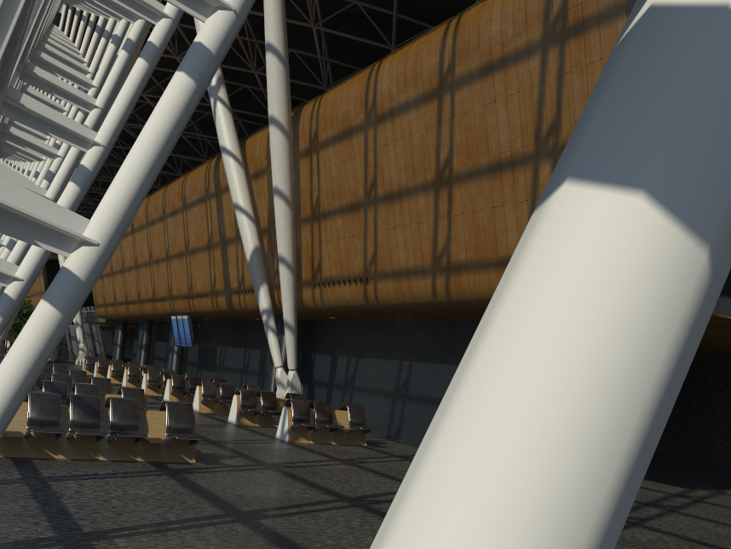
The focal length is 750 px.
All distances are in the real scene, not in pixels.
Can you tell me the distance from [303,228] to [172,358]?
54.8 feet

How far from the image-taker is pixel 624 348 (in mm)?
442

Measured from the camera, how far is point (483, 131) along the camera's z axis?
43.8 ft

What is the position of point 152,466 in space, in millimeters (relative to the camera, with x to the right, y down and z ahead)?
(-2958, 2658, 10164)

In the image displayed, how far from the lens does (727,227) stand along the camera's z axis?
49 cm

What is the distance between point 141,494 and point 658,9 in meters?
8.46

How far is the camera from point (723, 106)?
1.63 feet

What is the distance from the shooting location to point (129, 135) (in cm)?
5934

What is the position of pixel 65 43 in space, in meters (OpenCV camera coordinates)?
(-7.12, -5.41, 18.53)

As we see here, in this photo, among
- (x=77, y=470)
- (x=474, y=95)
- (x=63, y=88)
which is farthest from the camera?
(x=474, y=95)

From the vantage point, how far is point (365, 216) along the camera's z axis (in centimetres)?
1700

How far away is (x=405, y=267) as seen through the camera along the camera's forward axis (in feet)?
51.8

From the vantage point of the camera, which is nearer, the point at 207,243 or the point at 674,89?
the point at 674,89

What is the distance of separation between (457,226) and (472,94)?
2313 millimetres

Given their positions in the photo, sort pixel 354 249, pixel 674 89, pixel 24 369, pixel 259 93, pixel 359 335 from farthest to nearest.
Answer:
pixel 259 93 → pixel 359 335 → pixel 354 249 → pixel 24 369 → pixel 674 89

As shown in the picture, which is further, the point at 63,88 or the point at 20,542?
the point at 63,88

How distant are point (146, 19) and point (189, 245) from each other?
74.8ft

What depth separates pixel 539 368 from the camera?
0.44 meters

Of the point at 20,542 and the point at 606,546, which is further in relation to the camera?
the point at 20,542

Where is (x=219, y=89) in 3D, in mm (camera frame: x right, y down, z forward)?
(-4209, -5276, 22396)

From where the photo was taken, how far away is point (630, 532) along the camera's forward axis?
29.6 ft

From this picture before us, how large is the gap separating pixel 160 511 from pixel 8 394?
5156 mm

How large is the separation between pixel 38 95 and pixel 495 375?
1694cm
